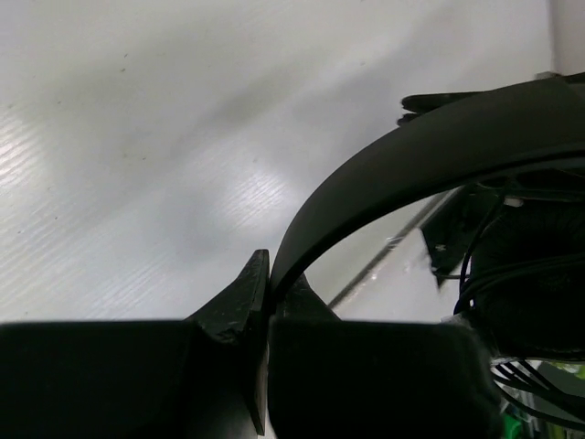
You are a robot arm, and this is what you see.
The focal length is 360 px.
closest between the spot at x=426, y=176 and the spot at x=184, y=67:
spot at x=426, y=176
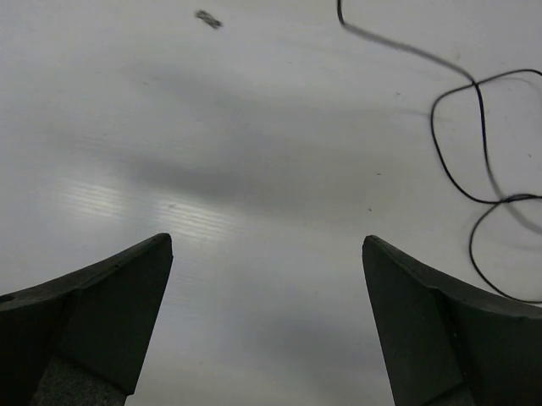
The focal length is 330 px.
closest between the spot at x=431, y=305 and the spot at x=52, y=259:
spot at x=431, y=305
